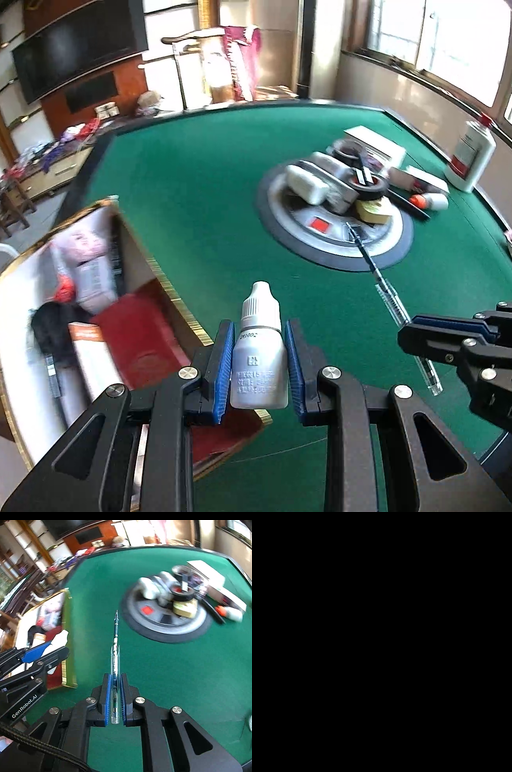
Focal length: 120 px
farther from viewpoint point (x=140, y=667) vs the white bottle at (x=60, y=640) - point (x=140, y=667)
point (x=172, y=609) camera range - 25.3 cm
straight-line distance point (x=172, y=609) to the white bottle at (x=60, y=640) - 23.7 cm
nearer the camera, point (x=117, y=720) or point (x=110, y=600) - point (x=117, y=720)
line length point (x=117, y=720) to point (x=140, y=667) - 12.8 cm
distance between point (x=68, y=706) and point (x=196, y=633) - 31.0 cm
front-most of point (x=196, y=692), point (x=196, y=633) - point (x=196, y=692)
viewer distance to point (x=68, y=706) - 21.2 cm
